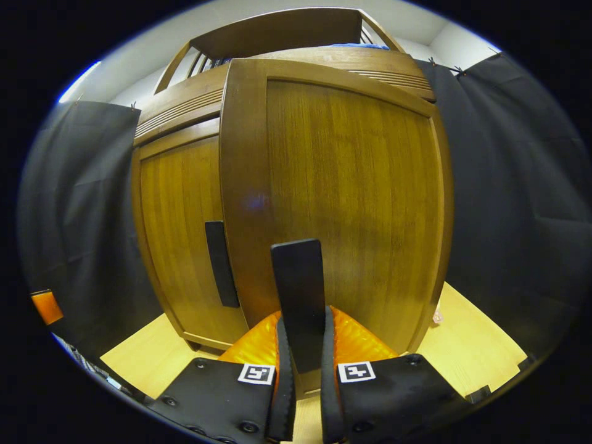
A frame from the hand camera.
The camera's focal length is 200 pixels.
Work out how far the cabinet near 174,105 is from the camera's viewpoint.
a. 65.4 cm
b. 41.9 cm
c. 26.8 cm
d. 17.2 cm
c. 26.8 cm
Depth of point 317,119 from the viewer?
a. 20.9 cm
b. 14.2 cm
b. 14.2 cm
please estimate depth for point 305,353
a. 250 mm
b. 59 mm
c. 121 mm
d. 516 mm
c. 121 mm
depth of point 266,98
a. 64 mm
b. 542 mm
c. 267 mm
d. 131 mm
d. 131 mm
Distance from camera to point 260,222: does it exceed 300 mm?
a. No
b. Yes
a. No
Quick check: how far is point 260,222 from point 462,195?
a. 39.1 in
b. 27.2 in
a. 39.1 in
